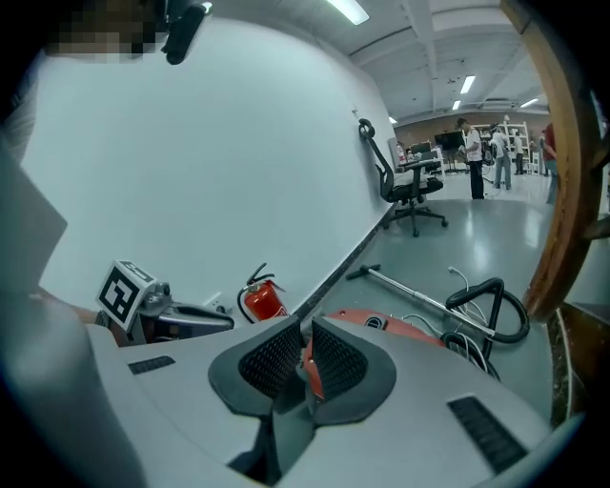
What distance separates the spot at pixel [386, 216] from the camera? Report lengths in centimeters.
It's 159.5 cm away.
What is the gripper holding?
The gripper doesn't appear to be holding anything.
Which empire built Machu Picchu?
The Inca Empire
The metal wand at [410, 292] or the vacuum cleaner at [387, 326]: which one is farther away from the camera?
The more distant is the metal wand.
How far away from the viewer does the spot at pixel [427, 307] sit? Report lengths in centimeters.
About 57.1 cm.
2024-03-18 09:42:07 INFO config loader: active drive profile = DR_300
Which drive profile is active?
DR_300
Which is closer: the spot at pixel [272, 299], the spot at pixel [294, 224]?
The spot at pixel [272, 299] is nearer.
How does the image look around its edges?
The wide fisheye view bends straight lines and darkens to black at the corners.
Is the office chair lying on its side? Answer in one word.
No
